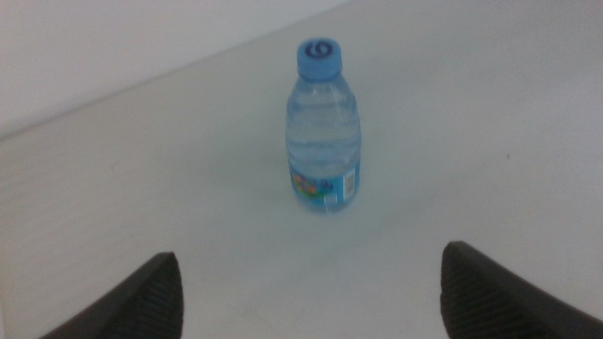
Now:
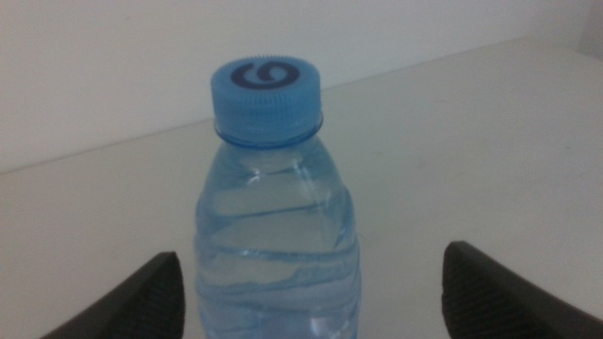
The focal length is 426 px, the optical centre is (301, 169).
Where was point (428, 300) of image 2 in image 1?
[406, 153]
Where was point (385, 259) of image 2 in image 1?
[382, 132]
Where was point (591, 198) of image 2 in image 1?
[522, 83]
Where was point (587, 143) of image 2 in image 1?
[533, 41]
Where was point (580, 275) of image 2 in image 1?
[500, 133]
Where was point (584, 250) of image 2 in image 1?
[507, 118]
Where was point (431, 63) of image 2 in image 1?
out of view
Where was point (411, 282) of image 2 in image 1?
[397, 144]
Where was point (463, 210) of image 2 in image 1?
[434, 98]
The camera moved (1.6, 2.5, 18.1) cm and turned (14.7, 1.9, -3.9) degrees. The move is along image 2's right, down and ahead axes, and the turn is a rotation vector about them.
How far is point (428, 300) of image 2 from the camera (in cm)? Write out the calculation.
In image 1: (406, 153)
Lens distortion: small
Without the rotation = (406, 153) rotated by (-14.7, -1.9, 3.9) degrees = (391, 270)
Parallax in x = 391 − 428 = -37 px
Pixels from centre = 391 − 301 = 90 px
Depth = (focal length × move right − pixels from centre × move ahead) ÷ parallax = (426 × 1.6 − 90 × 18.1) ÷ (-37) = (681.6 − 1629) ÷ (-37) = -947.4 ÷ (-37) = 25.6 cm
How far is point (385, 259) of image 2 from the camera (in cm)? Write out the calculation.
In image 1: (382, 132)
Lens distortion: small
Without the rotation = (382, 132) rotated by (-14.7, -1.9, 3.9) degrees = (367, 247)
Parallax in x = 367 − 385 = -18 px
Pixels from centre = 367 − 301 = 66 px
Depth = (focal length × move right − pixels from centre × move ahead) ÷ parallax = (426 × 1.6 − 66 × 18.1) ÷ (-18) = (681.6 − 1194.6) ÷ (-18) = -513 ÷ (-18) = 28.5 cm
